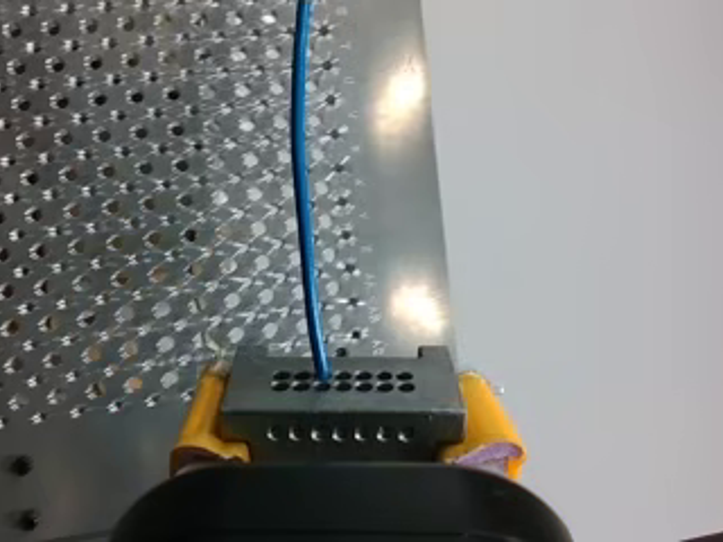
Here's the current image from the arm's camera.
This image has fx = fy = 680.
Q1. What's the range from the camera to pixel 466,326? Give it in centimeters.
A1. Around 43.1 centimeters.

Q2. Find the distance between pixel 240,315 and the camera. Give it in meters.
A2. Around 0.389 meters.

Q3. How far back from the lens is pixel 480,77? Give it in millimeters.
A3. Around 430 millimeters.

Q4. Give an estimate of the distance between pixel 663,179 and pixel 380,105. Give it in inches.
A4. Around 7.8 inches.

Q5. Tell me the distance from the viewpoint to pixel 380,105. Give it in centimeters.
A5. Around 41.1 centimeters.

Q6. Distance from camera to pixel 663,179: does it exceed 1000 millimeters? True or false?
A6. False.

